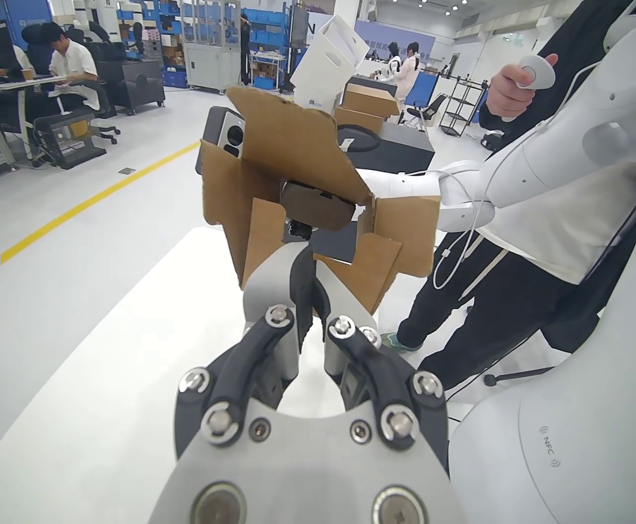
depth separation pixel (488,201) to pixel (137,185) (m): 1.68
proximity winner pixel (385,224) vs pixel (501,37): pixel (385,224)
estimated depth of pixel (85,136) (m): 2.24
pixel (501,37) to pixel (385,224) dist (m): 8.70
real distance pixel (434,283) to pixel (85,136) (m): 3.37
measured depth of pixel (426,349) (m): 1.34
